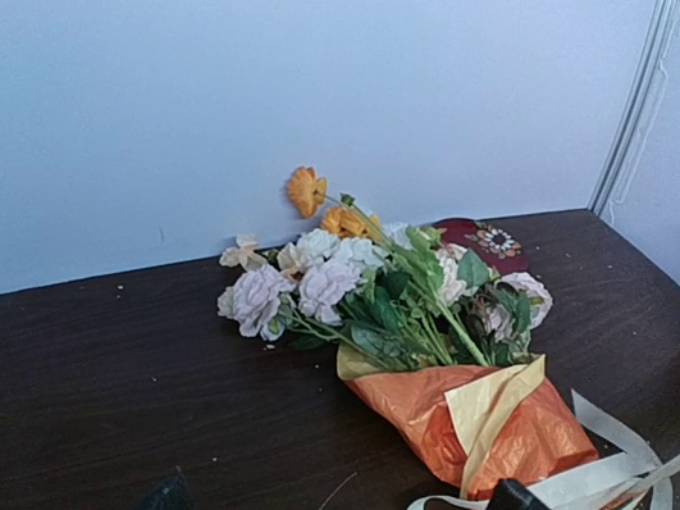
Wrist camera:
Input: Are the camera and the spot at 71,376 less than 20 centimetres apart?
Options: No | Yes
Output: No
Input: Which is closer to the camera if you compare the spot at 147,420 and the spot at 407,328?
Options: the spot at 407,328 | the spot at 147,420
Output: the spot at 147,420
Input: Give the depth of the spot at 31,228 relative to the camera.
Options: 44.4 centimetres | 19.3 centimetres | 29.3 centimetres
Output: 44.4 centimetres
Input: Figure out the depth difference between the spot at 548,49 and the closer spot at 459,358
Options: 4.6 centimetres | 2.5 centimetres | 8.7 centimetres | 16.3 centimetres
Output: 16.3 centimetres
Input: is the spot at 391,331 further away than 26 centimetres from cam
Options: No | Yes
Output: Yes
